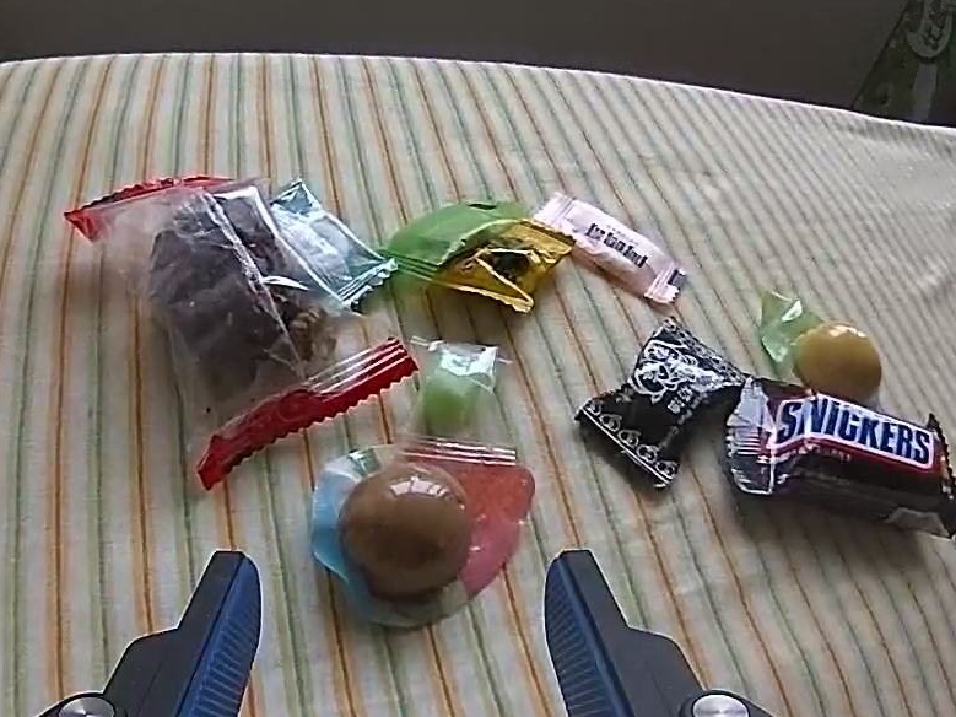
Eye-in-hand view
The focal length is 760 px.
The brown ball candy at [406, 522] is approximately 1.0 in in width.
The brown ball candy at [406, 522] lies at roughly 5.7 in from the camera.
